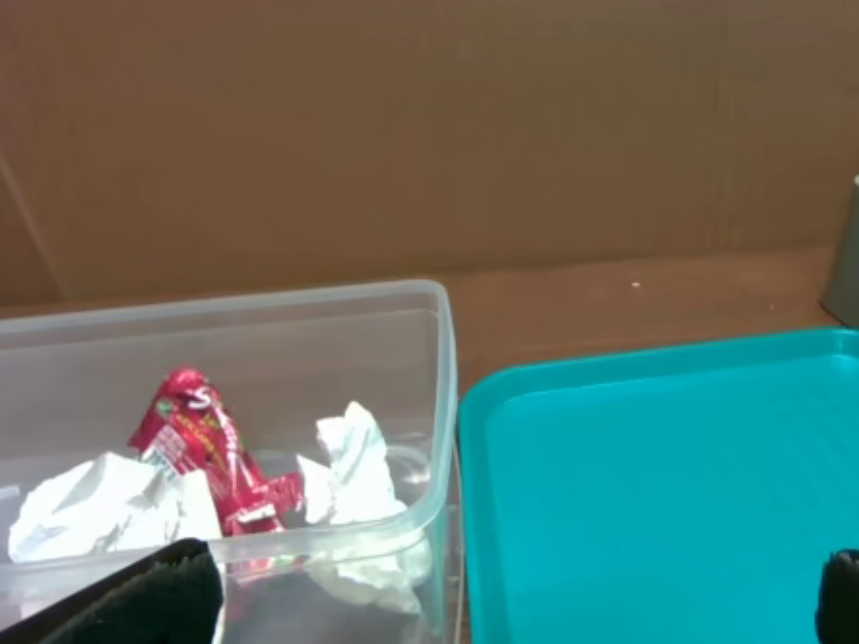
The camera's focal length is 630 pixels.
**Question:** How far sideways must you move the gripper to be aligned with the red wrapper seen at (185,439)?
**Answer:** Left 0.178 m.

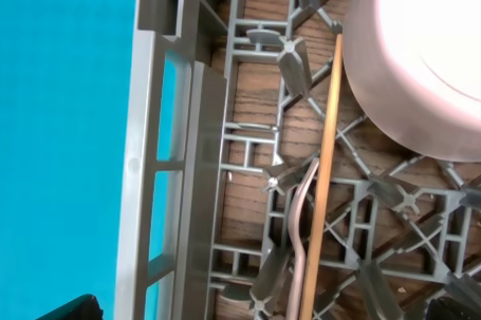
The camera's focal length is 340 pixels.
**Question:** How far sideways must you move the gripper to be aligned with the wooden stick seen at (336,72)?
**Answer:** Right 0.037 m.

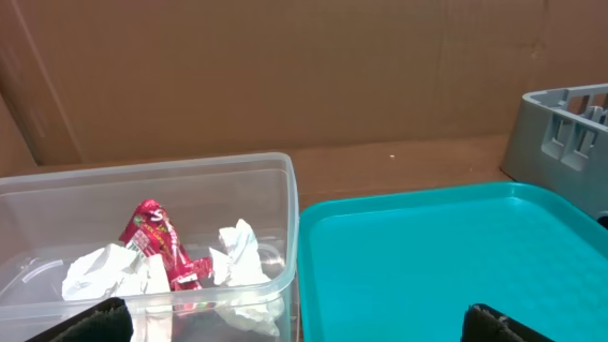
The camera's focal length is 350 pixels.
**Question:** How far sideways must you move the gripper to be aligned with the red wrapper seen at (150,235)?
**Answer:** Left 0.145 m.

